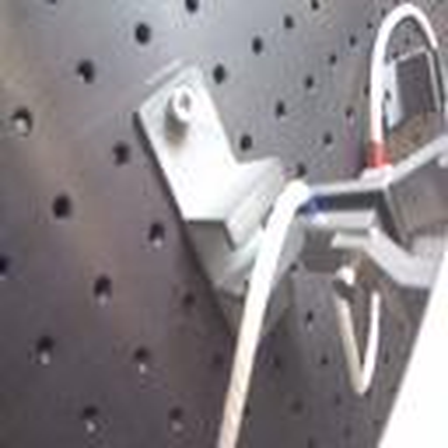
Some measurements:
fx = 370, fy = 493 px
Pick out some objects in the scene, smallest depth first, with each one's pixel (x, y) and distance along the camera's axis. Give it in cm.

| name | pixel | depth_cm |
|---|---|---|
| silver metal bracket | [222, 201] | 12.4 |
| metal bolt | [183, 106] | 13.0 |
| silver metal bracket | [414, 85] | 21.9 |
| white tube | [418, 15] | 25.4 |

